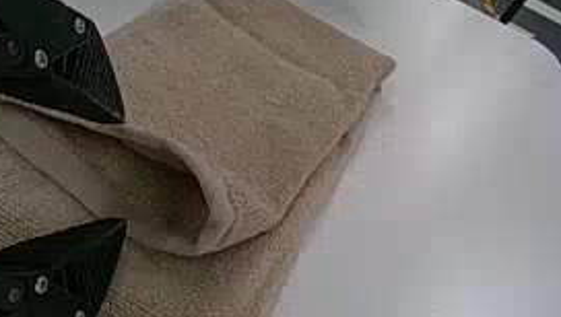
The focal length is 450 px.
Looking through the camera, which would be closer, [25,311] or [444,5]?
[25,311]

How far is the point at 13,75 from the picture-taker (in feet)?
0.45

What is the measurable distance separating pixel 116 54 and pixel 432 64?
0.34 m

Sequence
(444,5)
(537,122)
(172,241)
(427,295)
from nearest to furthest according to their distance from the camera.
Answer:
(172,241) → (427,295) → (537,122) → (444,5)

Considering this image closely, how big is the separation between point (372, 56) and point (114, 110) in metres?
0.26

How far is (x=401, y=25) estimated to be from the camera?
1.766ft

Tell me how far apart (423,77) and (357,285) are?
0.934ft

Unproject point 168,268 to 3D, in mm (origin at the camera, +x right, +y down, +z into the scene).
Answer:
(-50, 49, 199)

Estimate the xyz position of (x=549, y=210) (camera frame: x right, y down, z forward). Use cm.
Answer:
(22.6, 4.4, 37.2)

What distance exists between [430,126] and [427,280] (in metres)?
0.17

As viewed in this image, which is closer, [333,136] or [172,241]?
[172,241]

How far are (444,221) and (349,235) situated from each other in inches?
3.30

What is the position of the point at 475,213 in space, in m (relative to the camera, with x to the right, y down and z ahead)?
(0.145, 0.041, 0.331)

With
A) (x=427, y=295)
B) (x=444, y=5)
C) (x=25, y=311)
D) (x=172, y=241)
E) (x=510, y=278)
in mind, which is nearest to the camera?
(x=25, y=311)

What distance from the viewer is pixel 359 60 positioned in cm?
37.2

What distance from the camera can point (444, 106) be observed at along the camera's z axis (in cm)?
43.3

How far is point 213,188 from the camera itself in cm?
21.4

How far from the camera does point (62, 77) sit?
14.6 centimetres

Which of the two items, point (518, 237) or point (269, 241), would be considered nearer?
point (269, 241)

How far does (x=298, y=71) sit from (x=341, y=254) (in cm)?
14.8

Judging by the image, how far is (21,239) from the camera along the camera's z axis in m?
0.18

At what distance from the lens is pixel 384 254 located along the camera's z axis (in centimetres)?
26.8

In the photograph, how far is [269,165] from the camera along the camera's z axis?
0.856ft
